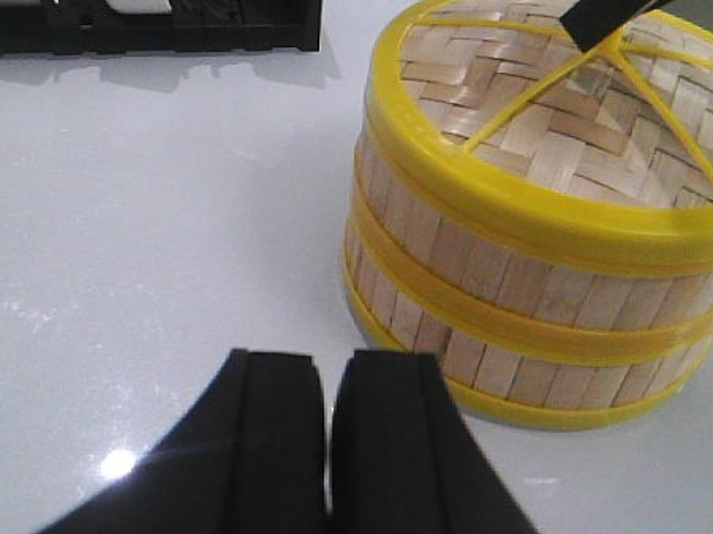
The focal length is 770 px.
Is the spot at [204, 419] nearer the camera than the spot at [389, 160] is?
yep
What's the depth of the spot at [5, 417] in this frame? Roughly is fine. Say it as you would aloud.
thirty-eight centimetres
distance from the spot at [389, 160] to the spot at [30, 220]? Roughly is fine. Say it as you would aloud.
twenty-five centimetres
